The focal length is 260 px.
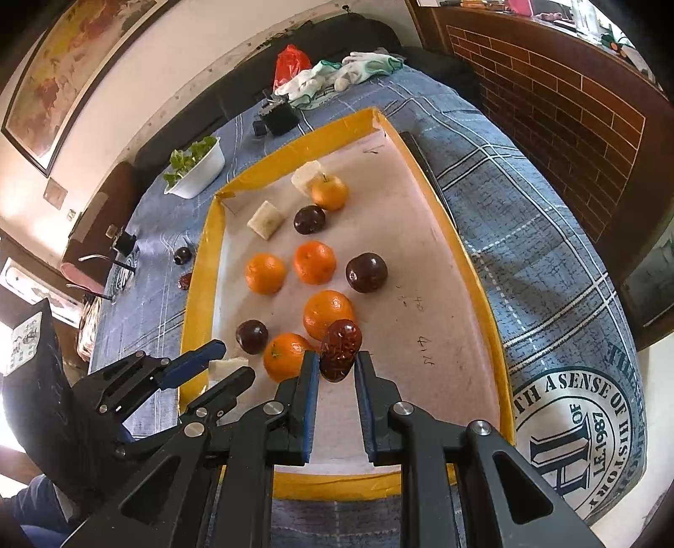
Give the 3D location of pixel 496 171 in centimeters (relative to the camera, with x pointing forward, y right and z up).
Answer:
(17.7, 14.3, 10.5)

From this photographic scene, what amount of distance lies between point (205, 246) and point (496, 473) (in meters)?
0.309

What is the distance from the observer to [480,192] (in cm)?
18.1

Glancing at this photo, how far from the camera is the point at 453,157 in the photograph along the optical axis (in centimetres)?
20.6

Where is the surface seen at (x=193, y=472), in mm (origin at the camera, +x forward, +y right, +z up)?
(47, -35, -46)

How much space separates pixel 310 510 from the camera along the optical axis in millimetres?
132

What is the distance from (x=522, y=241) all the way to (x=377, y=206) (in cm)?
12.7

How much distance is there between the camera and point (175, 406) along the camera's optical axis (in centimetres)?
23.2

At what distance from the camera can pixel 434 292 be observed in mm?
165

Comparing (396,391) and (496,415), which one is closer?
(396,391)

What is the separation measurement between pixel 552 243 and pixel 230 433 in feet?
0.718

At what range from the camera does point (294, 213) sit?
26.6 cm

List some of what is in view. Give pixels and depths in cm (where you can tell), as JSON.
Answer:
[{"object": "tablecloth", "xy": [527, 235], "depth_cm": 15.0}, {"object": "oranges", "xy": [328, 315]}]

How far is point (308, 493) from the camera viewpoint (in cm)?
11.0

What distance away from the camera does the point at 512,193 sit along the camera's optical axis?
0.165 meters

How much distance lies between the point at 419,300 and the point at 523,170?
0.166 m

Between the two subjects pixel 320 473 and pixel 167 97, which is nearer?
pixel 320 473

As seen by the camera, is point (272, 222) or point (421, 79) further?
point (421, 79)
